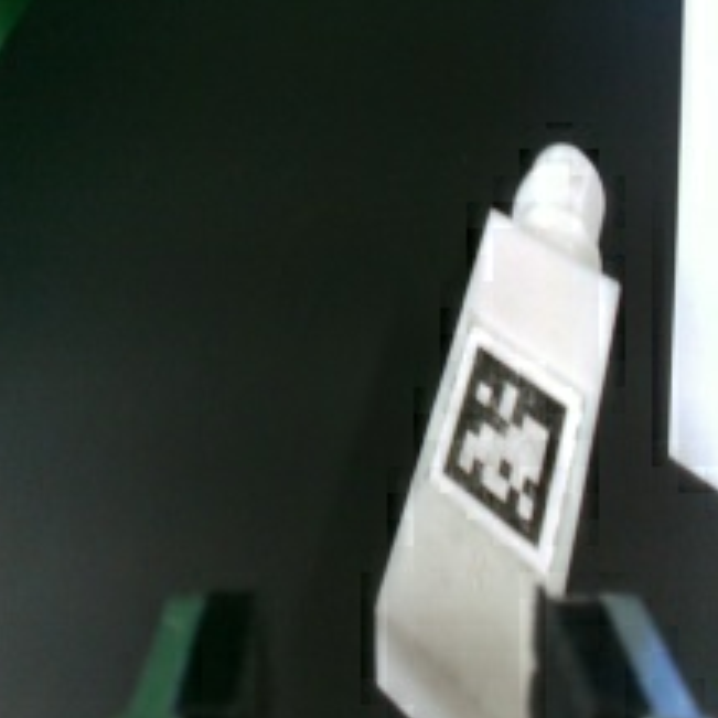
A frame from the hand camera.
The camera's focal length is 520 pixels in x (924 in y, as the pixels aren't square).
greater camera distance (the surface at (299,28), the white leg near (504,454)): the surface at (299,28)
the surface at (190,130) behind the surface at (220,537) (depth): 1.9 in
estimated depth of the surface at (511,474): 4.1 in
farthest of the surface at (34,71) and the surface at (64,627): the surface at (34,71)
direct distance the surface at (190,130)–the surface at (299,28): 1.8 in
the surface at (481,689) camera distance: 3.6 in
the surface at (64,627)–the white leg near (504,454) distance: 4.2 in
